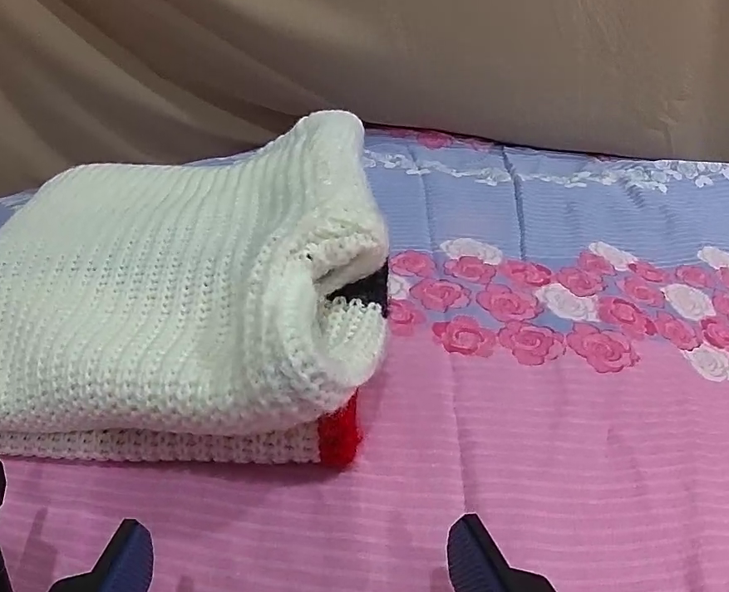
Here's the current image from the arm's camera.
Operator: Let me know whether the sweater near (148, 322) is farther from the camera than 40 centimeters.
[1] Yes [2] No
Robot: [2]
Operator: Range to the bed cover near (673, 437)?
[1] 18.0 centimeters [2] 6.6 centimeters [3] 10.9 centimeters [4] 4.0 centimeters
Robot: [1]
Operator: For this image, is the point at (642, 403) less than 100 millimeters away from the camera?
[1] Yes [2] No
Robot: [2]
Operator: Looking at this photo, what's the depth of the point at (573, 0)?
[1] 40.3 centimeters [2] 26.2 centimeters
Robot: [1]
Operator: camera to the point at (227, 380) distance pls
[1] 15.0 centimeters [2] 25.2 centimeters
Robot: [1]
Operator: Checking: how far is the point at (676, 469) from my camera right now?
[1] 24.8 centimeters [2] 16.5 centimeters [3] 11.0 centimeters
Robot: [2]
